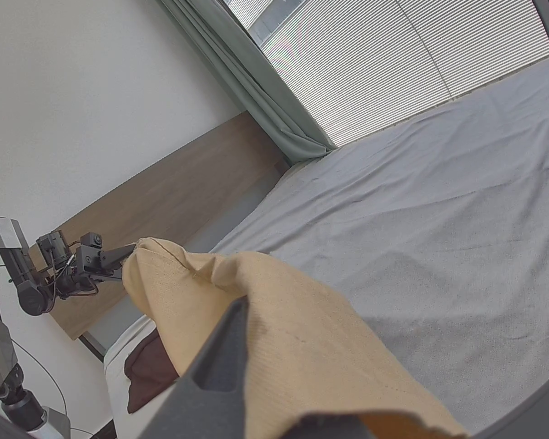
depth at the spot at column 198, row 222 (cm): 110.4
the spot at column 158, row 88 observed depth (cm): 109.8
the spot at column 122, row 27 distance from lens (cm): 94.5
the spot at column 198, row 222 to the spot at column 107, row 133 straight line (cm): 62.9
